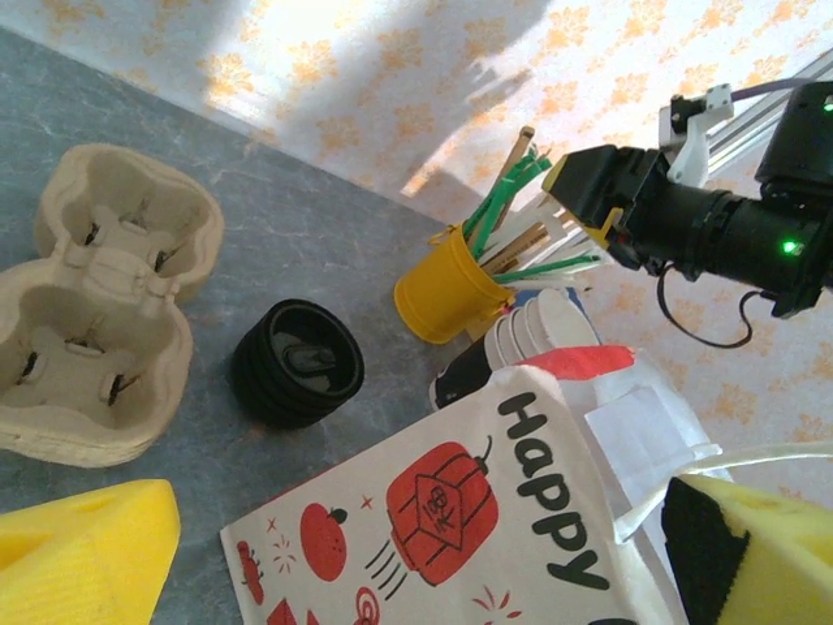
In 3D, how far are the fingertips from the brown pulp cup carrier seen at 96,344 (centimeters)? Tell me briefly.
It's 29.5 cm.

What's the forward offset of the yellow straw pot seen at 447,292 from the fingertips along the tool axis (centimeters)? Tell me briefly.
The yellow straw pot seen at 447,292 is 42.5 cm ahead.

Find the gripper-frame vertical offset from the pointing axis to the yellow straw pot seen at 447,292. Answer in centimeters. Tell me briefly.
It's 14.2 cm down in the gripper's frame.

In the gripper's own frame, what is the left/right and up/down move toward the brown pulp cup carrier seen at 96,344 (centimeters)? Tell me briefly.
Go 19.8 cm to the left and 8.2 cm down.

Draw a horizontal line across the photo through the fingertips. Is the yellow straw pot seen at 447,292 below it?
No.

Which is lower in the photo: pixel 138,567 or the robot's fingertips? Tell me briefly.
Pixel 138,567 is lower in the photo.

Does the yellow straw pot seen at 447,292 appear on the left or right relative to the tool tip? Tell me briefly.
I'm going with right.

